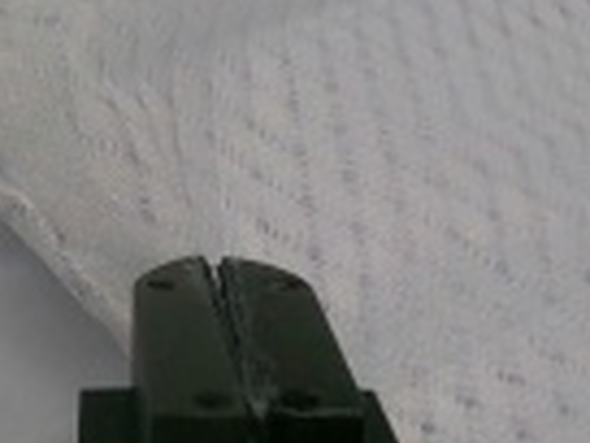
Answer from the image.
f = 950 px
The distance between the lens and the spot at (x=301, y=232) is 0.17 meters.
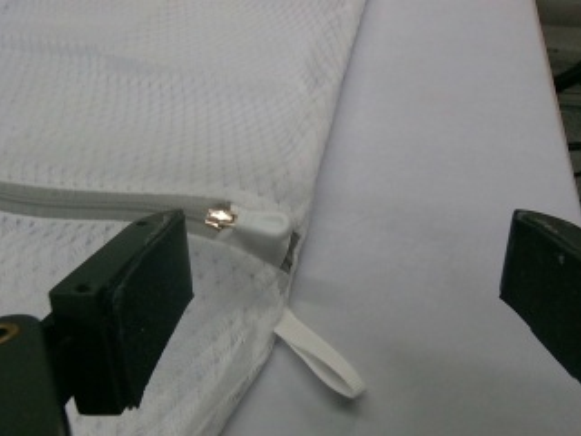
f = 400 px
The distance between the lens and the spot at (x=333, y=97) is 0.21 meters.
